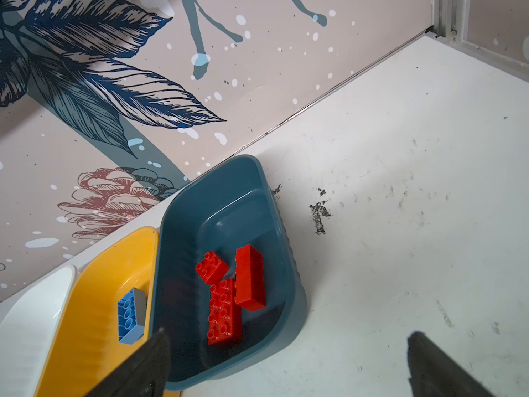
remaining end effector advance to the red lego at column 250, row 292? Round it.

0.13 m

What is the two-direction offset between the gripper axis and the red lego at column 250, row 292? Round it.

Left: 0.04 m, then down: 0.10 m

